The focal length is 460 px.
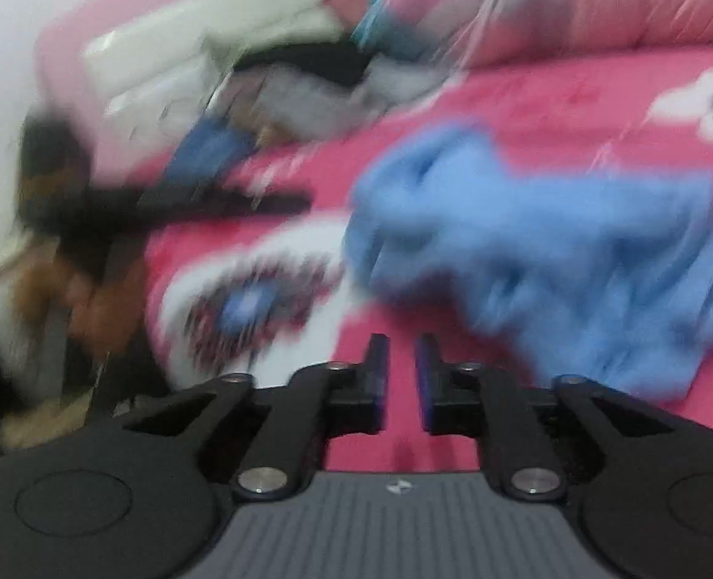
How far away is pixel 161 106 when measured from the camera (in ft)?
3.802

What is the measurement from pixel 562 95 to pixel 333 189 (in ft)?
1.075

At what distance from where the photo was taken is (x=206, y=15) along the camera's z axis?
46.00 inches

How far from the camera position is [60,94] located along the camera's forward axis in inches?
40.75

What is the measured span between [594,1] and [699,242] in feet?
1.890

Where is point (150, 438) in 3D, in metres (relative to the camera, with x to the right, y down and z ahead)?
(-0.033, 0.025, 0.067)

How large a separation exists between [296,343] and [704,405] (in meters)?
0.232

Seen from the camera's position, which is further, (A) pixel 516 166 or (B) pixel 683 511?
(A) pixel 516 166

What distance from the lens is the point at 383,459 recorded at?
7.77 inches

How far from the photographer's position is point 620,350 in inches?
6.69

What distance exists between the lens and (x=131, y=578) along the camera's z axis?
1.57 inches

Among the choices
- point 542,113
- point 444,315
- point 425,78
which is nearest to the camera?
point 444,315

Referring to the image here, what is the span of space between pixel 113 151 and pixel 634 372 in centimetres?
131.7

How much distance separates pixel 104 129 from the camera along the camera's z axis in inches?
43.46

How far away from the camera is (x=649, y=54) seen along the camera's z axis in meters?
0.537

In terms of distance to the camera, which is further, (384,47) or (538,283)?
(384,47)

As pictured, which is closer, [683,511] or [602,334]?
[683,511]

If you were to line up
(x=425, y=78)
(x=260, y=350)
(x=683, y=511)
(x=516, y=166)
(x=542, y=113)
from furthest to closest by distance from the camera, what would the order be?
(x=425, y=78)
(x=542, y=113)
(x=516, y=166)
(x=260, y=350)
(x=683, y=511)

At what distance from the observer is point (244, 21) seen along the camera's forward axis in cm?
122.6

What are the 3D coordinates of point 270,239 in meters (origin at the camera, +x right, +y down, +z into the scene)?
(-0.084, -0.047, 0.445)

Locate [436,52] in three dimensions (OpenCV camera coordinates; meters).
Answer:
(0.148, -0.456, 0.802)

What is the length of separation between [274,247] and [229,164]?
41.3cm

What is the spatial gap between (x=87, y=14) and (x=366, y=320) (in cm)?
135.0
